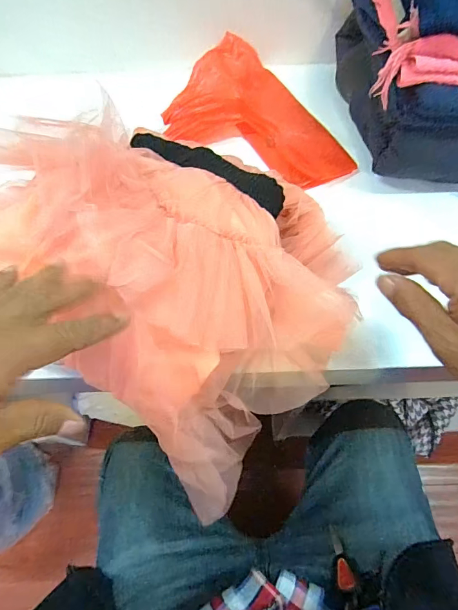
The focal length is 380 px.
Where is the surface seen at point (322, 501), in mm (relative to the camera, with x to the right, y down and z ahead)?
(133, 279, 541)

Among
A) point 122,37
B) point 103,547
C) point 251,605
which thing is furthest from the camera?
point 122,37

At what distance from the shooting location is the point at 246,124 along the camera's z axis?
0.521m

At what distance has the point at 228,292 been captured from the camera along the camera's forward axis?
31.2 centimetres

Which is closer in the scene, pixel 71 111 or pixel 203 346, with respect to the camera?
pixel 203 346

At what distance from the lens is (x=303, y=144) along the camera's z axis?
0.506 meters

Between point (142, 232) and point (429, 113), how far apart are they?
1.095 ft

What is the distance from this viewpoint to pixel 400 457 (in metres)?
0.574

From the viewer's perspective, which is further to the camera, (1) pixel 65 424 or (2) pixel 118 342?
(2) pixel 118 342

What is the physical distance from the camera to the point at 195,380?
31.9 cm

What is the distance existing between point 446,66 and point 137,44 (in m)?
0.495

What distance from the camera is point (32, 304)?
0.248 metres

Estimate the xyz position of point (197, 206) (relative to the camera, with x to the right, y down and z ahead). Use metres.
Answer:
(-0.027, -0.085, 0.331)

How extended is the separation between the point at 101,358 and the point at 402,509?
0.447m

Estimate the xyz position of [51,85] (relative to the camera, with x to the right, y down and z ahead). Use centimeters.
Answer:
(-30.3, -37.5, 65.2)

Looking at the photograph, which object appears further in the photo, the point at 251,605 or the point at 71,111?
the point at 71,111

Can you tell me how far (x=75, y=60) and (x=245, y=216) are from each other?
536 millimetres

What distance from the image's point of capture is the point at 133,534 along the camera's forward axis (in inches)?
20.84

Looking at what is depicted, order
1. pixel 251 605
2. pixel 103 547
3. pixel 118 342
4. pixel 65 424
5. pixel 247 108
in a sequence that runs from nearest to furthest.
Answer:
1. pixel 65 424
2. pixel 118 342
3. pixel 251 605
4. pixel 247 108
5. pixel 103 547

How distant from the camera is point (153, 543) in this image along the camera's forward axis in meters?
0.514

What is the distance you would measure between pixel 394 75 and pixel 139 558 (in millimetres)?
643

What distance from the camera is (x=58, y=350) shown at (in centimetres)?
23.2

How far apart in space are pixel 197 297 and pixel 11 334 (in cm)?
13.5
